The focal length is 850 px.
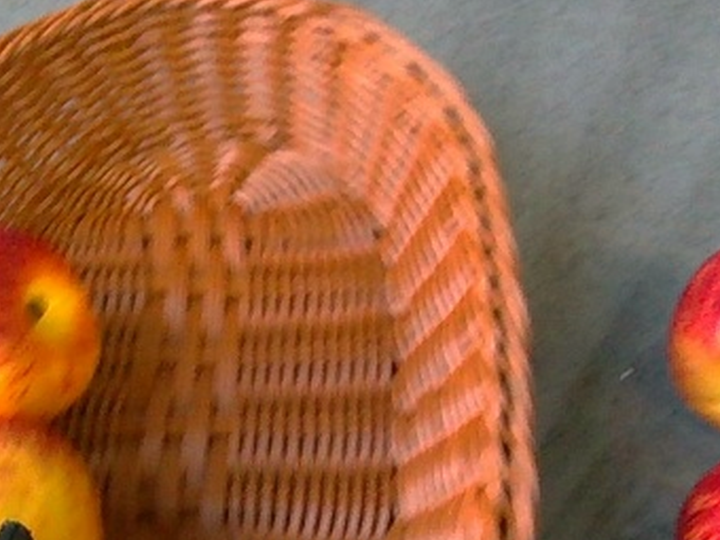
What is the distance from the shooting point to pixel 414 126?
33.8 centimetres

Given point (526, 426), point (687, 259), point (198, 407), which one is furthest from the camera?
point (687, 259)

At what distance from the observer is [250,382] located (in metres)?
0.312

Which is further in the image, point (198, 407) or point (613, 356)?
point (613, 356)

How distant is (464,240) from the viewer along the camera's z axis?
0.300 meters

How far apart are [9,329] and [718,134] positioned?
1.119 feet

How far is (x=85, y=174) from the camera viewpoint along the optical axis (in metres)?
0.366

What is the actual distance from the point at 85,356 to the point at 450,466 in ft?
0.413

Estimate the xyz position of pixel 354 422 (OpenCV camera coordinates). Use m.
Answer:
(-0.002, 0.055, 0.304)

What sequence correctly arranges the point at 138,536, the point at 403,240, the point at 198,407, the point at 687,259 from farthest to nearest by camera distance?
the point at 687,259 → the point at 403,240 → the point at 198,407 → the point at 138,536

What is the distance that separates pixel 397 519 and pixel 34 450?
0.122m

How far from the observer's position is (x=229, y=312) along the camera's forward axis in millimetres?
331

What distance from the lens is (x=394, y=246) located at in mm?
349

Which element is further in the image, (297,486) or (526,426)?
(297,486)

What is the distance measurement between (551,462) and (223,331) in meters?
0.135

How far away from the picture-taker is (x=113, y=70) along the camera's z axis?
0.370 m

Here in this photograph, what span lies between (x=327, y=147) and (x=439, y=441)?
0.156m

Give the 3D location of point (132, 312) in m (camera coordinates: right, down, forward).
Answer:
(-0.089, 0.017, 0.327)

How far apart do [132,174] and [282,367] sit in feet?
0.391

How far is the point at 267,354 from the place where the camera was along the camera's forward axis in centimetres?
31.9

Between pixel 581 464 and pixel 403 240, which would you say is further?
pixel 403 240

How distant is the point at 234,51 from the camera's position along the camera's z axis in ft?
1.237

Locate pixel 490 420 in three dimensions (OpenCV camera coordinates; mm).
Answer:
(39, 45, 251)
